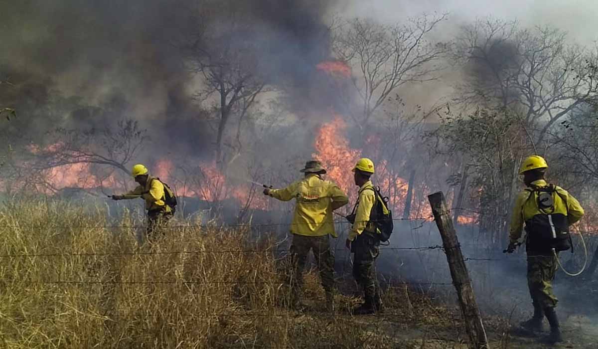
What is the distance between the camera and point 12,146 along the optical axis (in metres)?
12.2

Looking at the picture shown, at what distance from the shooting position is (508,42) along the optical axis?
15.4 meters

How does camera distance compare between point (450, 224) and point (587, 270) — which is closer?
point (450, 224)

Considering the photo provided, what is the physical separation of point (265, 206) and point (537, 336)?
9.51 metres

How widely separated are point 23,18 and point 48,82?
216 centimetres

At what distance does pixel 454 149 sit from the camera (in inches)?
398

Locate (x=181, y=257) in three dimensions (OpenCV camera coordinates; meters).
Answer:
(-1.13, 0.79, 4.34)

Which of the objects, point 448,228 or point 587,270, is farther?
point 587,270

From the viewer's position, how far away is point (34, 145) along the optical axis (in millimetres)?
12688

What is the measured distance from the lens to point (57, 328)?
3467mm

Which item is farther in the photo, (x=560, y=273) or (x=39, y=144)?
(x=39, y=144)

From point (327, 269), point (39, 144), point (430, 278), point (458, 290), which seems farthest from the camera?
point (39, 144)

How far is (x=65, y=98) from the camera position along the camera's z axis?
525 inches

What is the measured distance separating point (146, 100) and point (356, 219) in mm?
11304

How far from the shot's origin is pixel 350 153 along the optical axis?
14.3 metres

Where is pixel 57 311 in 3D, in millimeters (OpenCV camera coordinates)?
(-1957, 1113, 3672)

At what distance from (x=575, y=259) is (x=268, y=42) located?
1154 cm

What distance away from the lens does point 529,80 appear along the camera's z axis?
49.8 feet

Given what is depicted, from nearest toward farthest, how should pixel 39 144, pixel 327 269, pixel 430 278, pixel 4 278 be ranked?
pixel 4 278 < pixel 327 269 < pixel 430 278 < pixel 39 144

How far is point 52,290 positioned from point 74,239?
1.28m

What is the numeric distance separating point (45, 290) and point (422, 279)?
467cm

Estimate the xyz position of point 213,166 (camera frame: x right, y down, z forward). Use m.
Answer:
(-2.86, -0.28, 15.16)

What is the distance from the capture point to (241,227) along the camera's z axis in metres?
6.25
